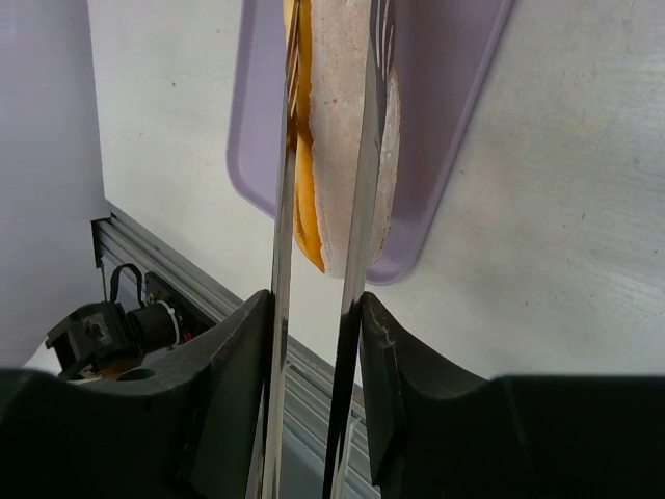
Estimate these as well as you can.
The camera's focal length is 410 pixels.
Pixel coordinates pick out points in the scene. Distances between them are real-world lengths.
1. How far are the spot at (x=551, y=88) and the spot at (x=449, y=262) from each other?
11.5 cm.
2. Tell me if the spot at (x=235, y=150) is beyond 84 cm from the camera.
No.
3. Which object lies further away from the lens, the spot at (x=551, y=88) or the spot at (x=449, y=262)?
The spot at (x=449, y=262).
